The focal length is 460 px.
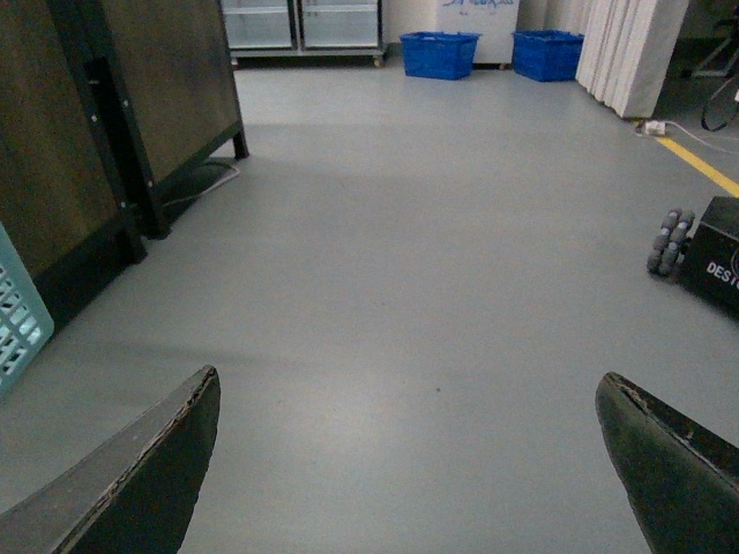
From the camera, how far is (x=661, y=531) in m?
0.08

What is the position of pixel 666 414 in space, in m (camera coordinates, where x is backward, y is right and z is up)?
(-0.082, 0.054, -0.024)

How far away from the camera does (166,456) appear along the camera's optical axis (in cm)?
7.6

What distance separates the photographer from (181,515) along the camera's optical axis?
0.08 meters

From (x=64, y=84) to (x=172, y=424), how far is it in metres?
1.11

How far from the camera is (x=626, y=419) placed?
8.8 centimetres

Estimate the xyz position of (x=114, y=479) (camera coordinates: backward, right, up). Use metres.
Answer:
(-0.066, -0.037, -0.029)

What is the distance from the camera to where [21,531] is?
58 mm

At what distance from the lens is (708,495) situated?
7.0 cm

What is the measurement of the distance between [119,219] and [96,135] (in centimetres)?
20.0

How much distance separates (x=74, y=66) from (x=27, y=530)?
1.16 metres

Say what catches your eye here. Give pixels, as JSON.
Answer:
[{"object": "white curtain", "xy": [631, 52]}, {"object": "basket", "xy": [19, 312]}, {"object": "grey floor", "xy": [404, 232]}]

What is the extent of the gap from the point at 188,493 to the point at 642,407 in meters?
0.09

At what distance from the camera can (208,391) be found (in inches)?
3.60

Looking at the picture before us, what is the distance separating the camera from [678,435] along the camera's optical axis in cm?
7.7
